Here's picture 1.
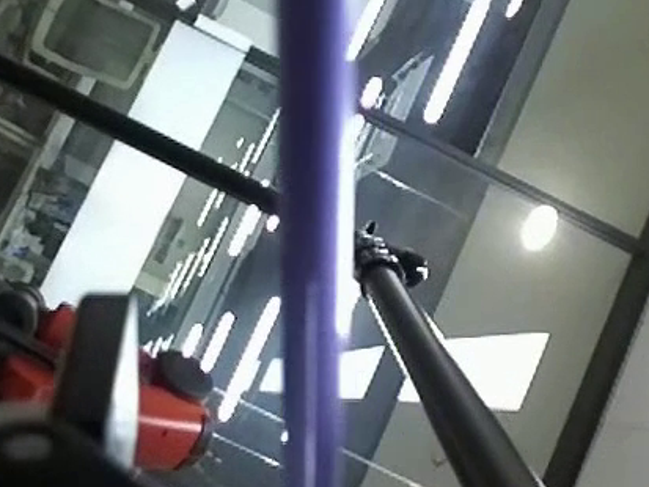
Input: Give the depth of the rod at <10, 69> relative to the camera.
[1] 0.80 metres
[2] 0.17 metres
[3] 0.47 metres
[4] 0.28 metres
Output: 1
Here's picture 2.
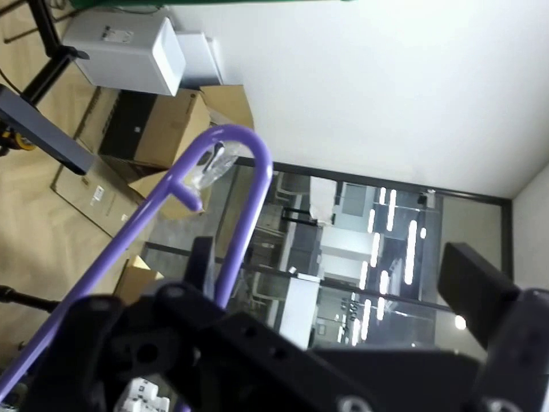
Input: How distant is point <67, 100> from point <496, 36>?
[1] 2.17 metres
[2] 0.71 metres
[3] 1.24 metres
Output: 1
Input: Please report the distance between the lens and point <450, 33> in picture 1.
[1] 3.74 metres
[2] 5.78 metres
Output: 1
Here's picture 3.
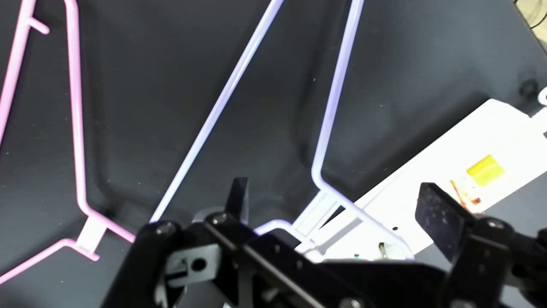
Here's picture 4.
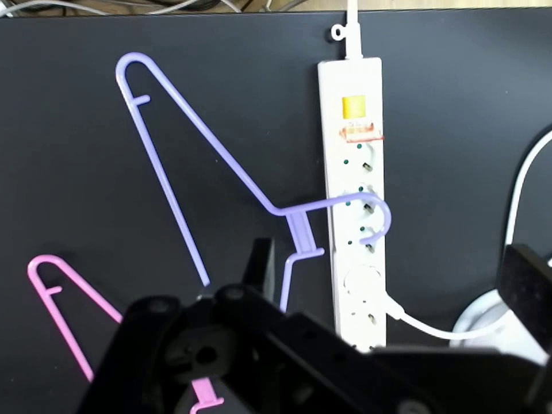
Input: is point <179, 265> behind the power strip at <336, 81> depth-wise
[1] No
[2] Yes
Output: 2
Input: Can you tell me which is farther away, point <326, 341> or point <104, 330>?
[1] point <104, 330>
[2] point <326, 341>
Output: 1
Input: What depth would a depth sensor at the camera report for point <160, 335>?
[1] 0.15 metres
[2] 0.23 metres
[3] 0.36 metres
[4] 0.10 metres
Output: 4
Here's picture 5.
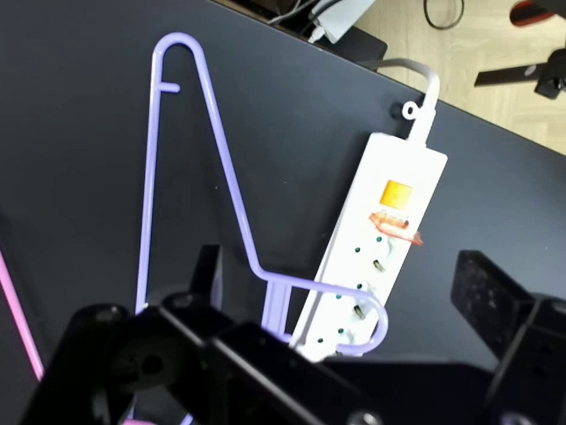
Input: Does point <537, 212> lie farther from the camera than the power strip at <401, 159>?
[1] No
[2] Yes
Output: 2
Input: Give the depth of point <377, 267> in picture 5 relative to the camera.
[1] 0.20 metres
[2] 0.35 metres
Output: 2
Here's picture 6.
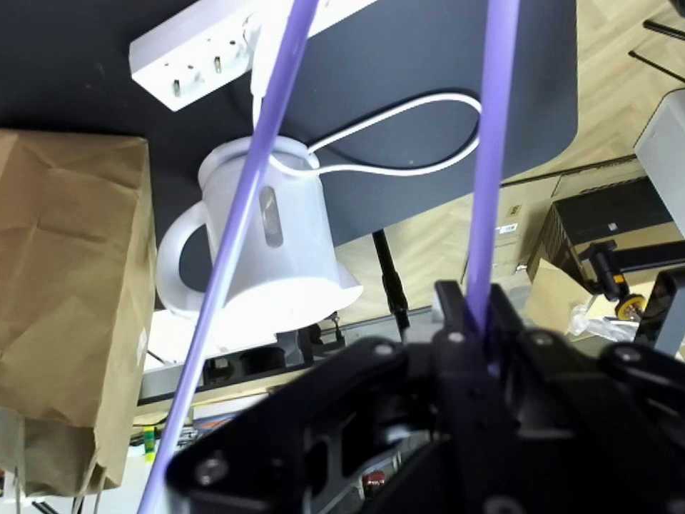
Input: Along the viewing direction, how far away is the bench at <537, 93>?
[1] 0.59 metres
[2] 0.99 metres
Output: 1
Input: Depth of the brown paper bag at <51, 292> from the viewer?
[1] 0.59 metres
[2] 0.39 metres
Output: 2
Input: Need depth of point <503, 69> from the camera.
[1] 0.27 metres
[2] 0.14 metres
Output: 2
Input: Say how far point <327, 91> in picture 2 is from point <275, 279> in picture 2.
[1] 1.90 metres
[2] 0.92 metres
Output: 1
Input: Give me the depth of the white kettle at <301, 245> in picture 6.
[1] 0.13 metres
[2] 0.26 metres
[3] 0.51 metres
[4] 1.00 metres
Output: 3
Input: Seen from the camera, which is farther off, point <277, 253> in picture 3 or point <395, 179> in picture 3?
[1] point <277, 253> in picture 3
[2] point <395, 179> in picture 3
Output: 2
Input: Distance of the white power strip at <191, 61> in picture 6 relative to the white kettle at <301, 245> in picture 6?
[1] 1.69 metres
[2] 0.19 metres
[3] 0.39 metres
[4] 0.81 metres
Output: 2
